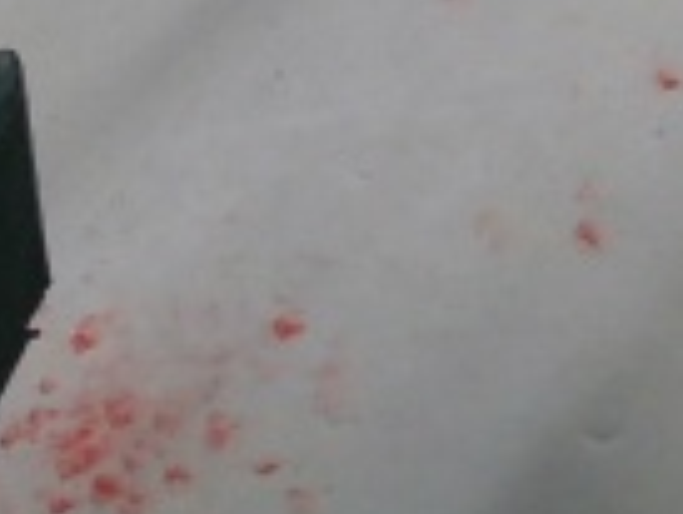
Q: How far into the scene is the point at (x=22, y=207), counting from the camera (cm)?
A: Estimated at 10.7 centimetres.
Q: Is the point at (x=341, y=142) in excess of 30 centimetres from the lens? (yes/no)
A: no
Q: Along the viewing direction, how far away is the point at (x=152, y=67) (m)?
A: Estimated at 0.197 metres.
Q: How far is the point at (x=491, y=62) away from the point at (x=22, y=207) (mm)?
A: Best guess: 94 millimetres.
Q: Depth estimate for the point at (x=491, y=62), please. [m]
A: I'd say 0.177 metres.
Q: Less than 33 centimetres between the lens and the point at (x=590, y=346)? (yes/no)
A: yes
